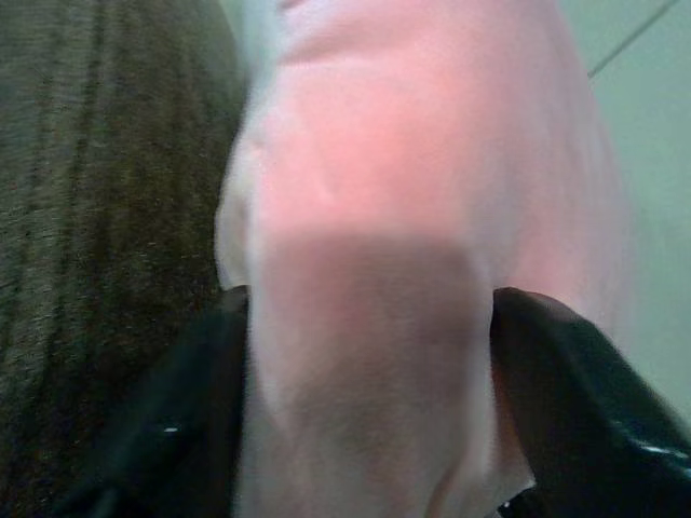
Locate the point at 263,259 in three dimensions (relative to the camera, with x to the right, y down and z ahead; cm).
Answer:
(-1.5, 0.0, 7.6)

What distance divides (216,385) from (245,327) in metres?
0.011

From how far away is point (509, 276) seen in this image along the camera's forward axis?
3.88 inches

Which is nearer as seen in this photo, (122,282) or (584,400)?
(584,400)

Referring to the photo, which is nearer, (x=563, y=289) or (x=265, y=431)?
(x=265, y=431)

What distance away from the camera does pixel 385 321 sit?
0.247ft

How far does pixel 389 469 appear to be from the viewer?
7.7cm

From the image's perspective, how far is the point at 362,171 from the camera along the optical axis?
8.0 centimetres

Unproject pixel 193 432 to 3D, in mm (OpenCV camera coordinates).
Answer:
(-23, 25, 65)

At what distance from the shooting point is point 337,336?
0.073 metres

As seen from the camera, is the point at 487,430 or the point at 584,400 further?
the point at 487,430

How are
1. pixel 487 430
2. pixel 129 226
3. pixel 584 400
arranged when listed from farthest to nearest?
pixel 129 226 → pixel 487 430 → pixel 584 400

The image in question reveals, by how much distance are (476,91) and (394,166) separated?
0.032 meters

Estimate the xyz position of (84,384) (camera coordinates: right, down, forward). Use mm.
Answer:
(-57, 27, 96)

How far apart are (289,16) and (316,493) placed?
4.15 inches

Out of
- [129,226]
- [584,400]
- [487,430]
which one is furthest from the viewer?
[129,226]

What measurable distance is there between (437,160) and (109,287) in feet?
0.268

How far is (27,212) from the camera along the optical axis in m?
0.099

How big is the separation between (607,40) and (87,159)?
0.421 metres

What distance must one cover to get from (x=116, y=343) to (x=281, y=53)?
0.079m

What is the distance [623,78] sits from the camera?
367mm

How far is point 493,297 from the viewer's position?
0.291 ft

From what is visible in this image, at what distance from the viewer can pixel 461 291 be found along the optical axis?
8.1 cm
